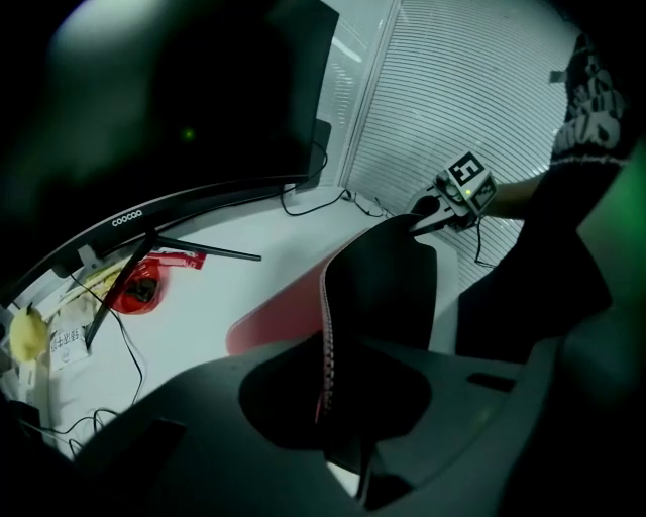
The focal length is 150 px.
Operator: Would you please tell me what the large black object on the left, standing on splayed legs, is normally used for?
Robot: Displaying images from a computer.
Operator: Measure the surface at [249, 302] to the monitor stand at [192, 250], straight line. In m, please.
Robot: Best guess: 0.149 meters.
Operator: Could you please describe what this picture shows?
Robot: A dimly lit white desk holds a large curved screen, cables and some small items, while a person in dark clothing holds a gripper device with a black-and-white square marker near a window blind.
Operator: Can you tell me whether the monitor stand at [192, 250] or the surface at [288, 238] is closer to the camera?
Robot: The monitor stand at [192, 250] sits closer.
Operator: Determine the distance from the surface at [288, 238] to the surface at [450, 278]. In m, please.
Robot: Around 0.445 meters.
